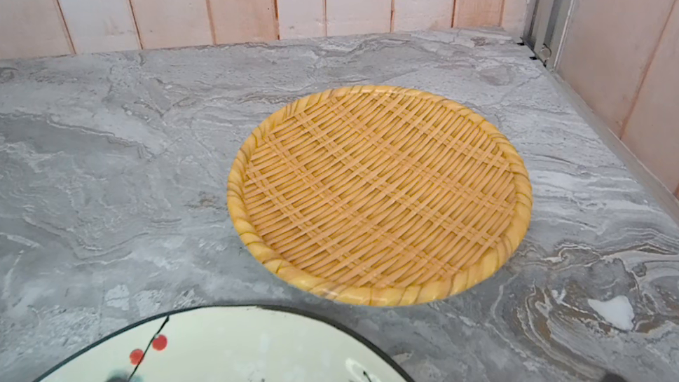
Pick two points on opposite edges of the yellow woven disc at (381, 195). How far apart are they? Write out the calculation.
Physical size ~ 17.1 cm
Opposite edges: (228, 195), (531, 195)
Size in pixels = 531 - 228 = 303 px
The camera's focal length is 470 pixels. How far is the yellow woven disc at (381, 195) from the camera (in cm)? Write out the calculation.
Depth = focal length * physical size / size in pixels = 470 * 17.1 / 303 = 26.5 cm
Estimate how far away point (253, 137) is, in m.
0.305
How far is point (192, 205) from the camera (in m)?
0.293
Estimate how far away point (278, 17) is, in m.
0.480
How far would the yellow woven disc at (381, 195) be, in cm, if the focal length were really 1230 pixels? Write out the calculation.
Depth = focal length * physical size / size in pixels = 1230 * 17.1 / 303 = 69.4 cm
